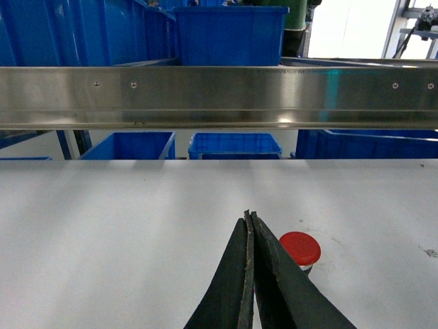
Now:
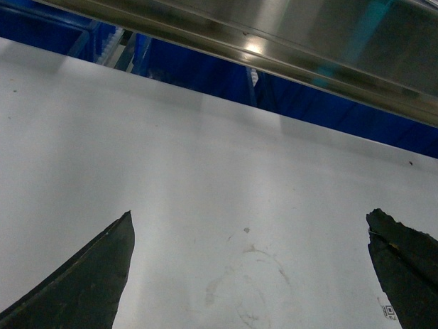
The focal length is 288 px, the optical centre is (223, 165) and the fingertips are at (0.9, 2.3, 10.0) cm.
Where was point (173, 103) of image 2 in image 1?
[232, 168]
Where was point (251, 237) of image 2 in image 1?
[305, 224]
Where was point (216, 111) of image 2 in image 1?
[260, 166]
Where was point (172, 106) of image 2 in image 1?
[232, 169]
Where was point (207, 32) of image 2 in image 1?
[242, 118]
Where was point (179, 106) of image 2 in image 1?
[236, 169]
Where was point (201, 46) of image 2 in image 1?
[241, 127]
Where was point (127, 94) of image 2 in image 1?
[203, 169]
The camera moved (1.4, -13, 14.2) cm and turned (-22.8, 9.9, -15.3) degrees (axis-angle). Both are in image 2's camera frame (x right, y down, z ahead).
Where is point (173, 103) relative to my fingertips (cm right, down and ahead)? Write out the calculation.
Same point in image 1: (232, 168)
Lens distortion: small
Corrected for the turn = (232, 168) rotated by (22.8, -9.9, 15.3) degrees = (196, 44)
Disparity in y = 44 - 103 = -59 px
Pixels from centre = 44 - 165 = -121 px
Depth = (focal length * move down - pixels from centre * move ahead) / disparity = (288 * (-13) - (-121) * 14.2) / (-59) = (-3744 - (-1718.2)) / (-59) = -2025.8 / (-59) = 34.3 cm
Right of the camera = (x - centre x) * depth / focal length = (173 - 223) * 34.3 / 288 = -6.0 cm
Down from the camera = (y - centre y) * depth / focal length = (103 - 165) * 34.3 / 288 = -7.4 cm
Offset = (right, down, depth) - fingertips = (-6.0, -7.4, 34.3) - (0.9, 2.3, 10.0) = (-6.9, -9.7, 24.3) cm
Between the fingers? no
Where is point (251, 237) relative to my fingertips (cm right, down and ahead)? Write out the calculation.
Same point in image 1: (305, 224)
Lens distortion: small
Corrected for the turn = (305, 224) rotated by (22.8, -9.9, 15.3) degrees = (250, 121)
Disparity in y = 121 - 237 = -116 px
Pixels from centre = 121 - 165 = -44 px
Depth = (focal length * move down - pixels from centre * move ahead) / disparity = (288 * (-13) - (-44) * 14.2) / (-116) = (-3744 - (-624.8)) / (-116) = -3119.2 / (-116) = 26.9 cm
Right of the camera = (x - centre x) * depth / focal length = (251 - 223) * 26.9 / 288 = 2.6 cm
Down from the camera = (y - centre y) * depth / focal length = (237 - 165) * 26.9 / 288 = 6.7 cm
Offset = (right, down, depth) - fingertips = (2.6, 6.7, 26.9) - (0.9, 2.3, 10.0) = (1.7, 4.4, 16.9) cm
Between the fingers? no
